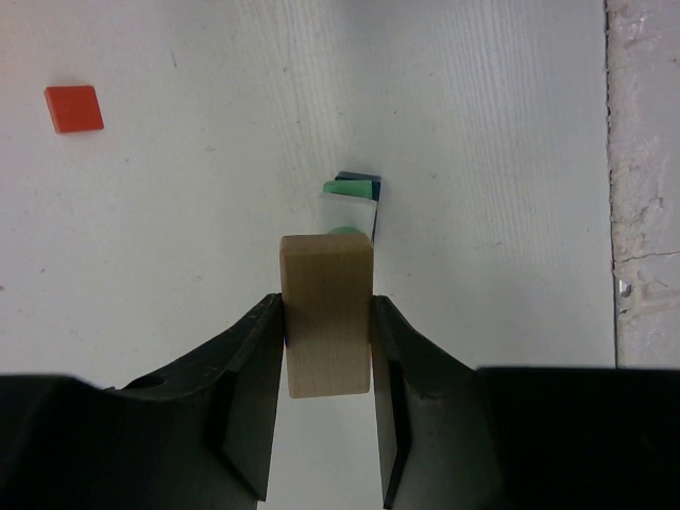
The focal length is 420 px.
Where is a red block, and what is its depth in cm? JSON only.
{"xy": [74, 106], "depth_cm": 28.8}
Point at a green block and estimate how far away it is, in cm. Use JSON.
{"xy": [364, 186], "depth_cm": 25.4}
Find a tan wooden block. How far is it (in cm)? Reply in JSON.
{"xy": [326, 270], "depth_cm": 13.1}
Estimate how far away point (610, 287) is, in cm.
30.2
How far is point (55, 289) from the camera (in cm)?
34.8
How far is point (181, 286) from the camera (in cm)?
33.6
